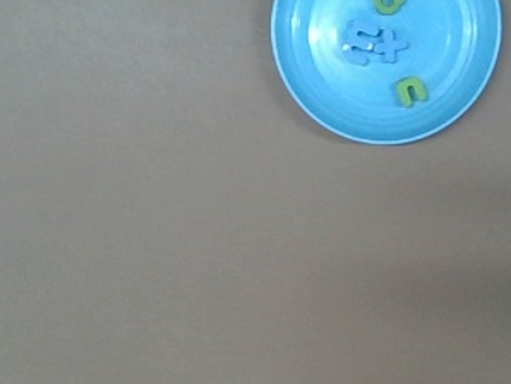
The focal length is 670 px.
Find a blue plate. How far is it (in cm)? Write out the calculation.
Position in the image: (384, 7)
Edges: (271, 26), (501, 26)
Size in pixels = 501 - 271 = 230 px
Real size ≈ 20.0 cm
Depth = focal length × real size / size in pixels = 670 × 20.0 / 230 = 58.3 cm
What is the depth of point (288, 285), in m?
0.641
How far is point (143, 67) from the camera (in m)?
0.607
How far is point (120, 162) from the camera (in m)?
0.621
